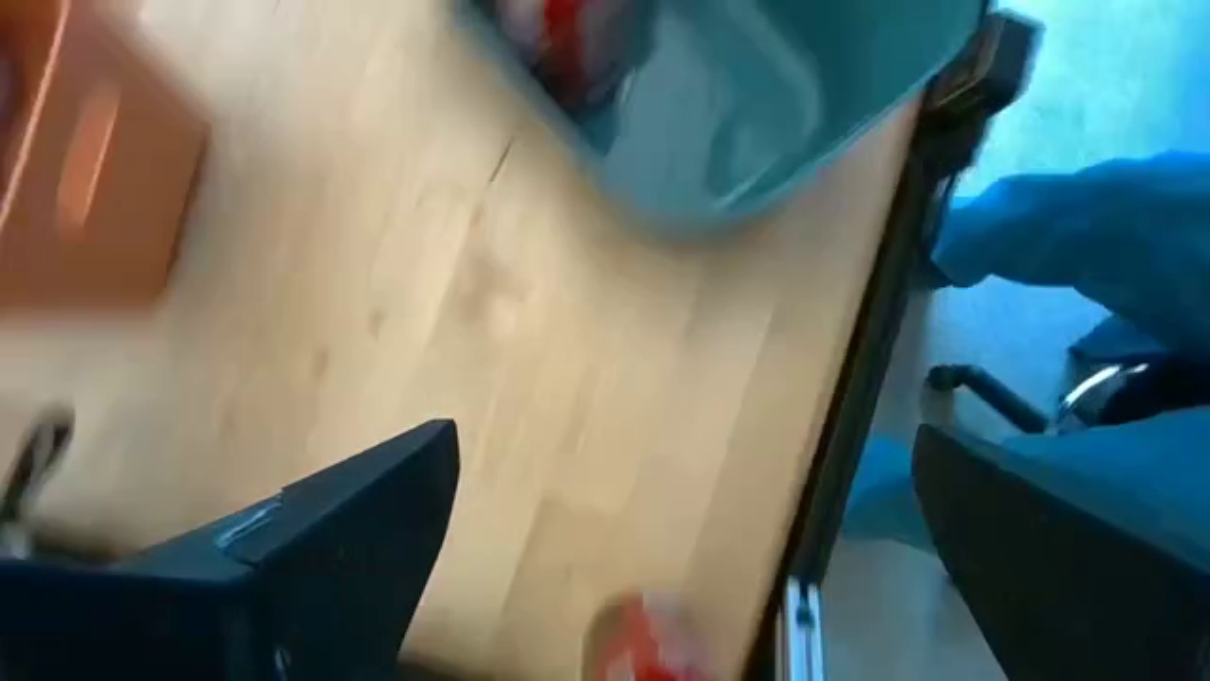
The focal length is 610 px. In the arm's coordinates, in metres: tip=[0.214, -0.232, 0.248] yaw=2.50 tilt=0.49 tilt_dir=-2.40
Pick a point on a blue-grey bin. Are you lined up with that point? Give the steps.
Blue-grey bin: at (759, 114)
Spot straight below the gripper: (588, 437)
Gap right in the image ≈ 0.104 m
Gap up in the image ≈ 0.196 m
Image right, in the arm's axes = (cos(yaw), sin(yaw)) = (cos(2.50), sin(2.50)) = (-0.801, 0.598)
Image up, in the arm's axes = (-sin(yaw), cos(yaw)) = (-0.598, -0.801)
Move = gap right × image right + gap up × image up = 0.104 × (-0.801, 0.598) + 0.196 × (-0.598, -0.801) = (-0.201, -0.095) m
Goal = tip + move = (0.214, -0.232) + (-0.201, -0.095) = (0.013, -0.327) m
Distance to move = √((-0.201)² + (-0.095)²) = 0.222 m
Lined up (within 0.02 m)? 0.222 ≥ 0.02, so no
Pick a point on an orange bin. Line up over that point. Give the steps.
Orange bin: at (95, 180)
Spot straight below the gripper: (588, 437)
Gap right in the image ≈ -0.232 m
Gap up in the image ≈ 0.119 m
Image right, in the arm's axes = (cos(yaw), sin(yaw)) = (cos(2.50), sin(2.50)) = (-0.801, 0.598)
Image up, in the arm's axes = (-sin(yaw), cos(yaw)) = (-0.598, -0.801)
Move = gap right × image right + gap up × image up = -0.232 × (-0.801, 0.598) + 0.119 × (-0.598, -0.801) = (0.115, -0.234) m
Goal = tip + move = (0.214, -0.232) + (0.115, -0.234) = (0.329, -0.466) m
Distance to move = √(0.115² + (-0.234)²) = 0.261 m
Lined up already (within 0.02 m)? 0.261 ≥ 0.02, so no
